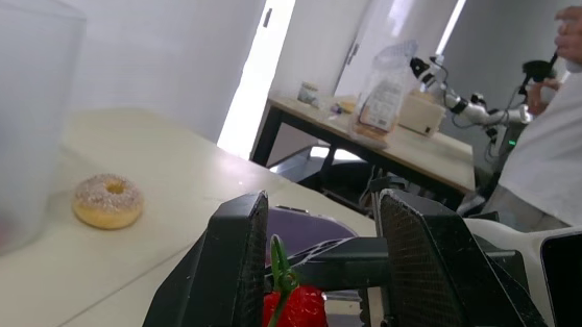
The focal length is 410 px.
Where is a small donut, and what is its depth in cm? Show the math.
Position in the image: (106, 203)
Edge pixels: (74, 195), (142, 208)
Span in the image = √((142 - 74)² + (208 - 195)²) = 69 px
True span ≈ 7.4 cm
Distance = focal length × true span / span in the image = 410 × 7.4 / 69 = 44.0 cm
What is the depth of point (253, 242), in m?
0.08
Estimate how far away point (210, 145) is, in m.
0.82
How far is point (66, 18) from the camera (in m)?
0.34
